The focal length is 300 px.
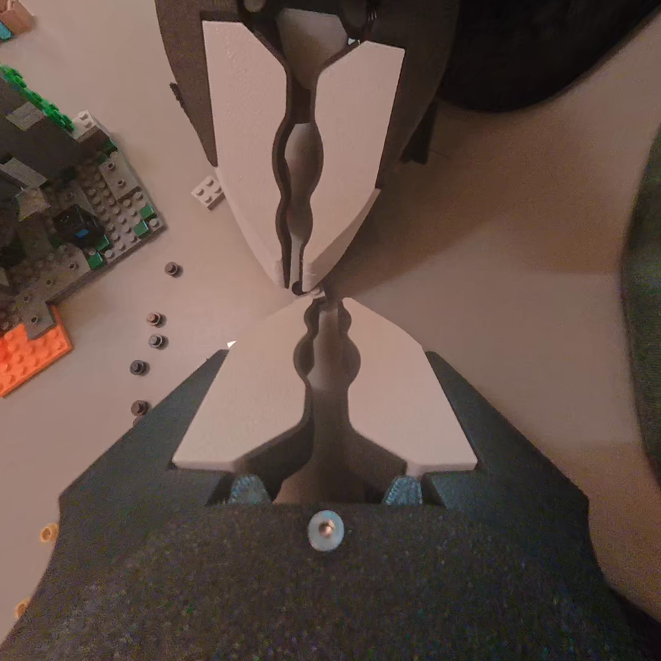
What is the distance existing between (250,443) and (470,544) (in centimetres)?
4.5

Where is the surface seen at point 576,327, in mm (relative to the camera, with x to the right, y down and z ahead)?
(110, -1, 135)

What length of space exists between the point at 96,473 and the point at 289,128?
0.393ft

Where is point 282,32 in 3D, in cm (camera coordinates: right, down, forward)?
(-1.8, -11.1, 11.0)

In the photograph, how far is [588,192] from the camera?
0.147 m

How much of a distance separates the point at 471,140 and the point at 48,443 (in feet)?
0.920

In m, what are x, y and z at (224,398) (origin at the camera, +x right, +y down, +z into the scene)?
(-0.027, 0.017, 0.078)

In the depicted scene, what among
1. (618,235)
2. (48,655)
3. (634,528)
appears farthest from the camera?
(618,235)

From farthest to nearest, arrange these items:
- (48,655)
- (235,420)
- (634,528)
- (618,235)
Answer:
(618,235), (634,528), (235,420), (48,655)

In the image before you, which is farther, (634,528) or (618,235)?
(618,235)

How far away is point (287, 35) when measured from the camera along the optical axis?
111 millimetres

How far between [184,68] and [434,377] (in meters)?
0.127

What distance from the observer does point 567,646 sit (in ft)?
0.130

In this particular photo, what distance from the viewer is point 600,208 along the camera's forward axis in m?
0.145

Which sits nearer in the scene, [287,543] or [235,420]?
[287,543]

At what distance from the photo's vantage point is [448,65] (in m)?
0.159

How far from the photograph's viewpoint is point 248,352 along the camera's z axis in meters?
0.093

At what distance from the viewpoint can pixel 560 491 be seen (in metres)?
0.060

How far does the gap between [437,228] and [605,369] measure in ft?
0.318

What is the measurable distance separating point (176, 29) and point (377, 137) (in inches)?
2.80

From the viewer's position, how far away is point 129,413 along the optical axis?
0.521ft

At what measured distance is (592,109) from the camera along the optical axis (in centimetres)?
15.6

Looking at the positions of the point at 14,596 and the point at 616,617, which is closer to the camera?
the point at 616,617
